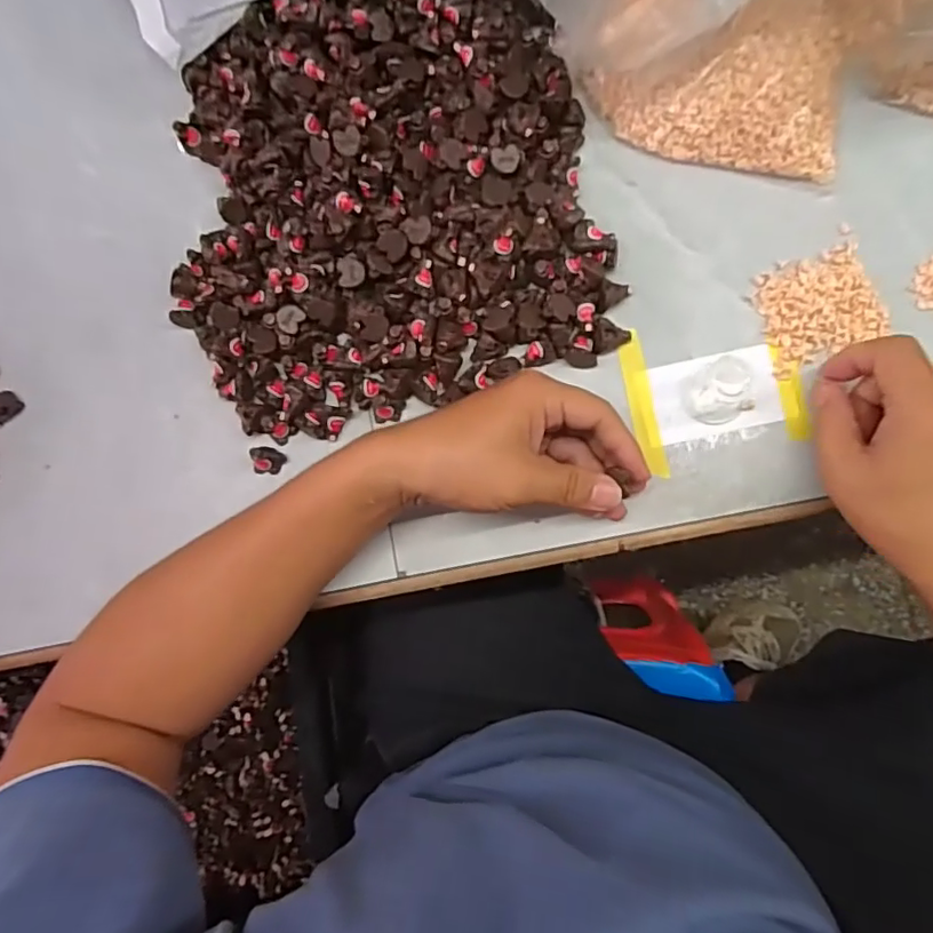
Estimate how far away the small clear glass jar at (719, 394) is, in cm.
39.6
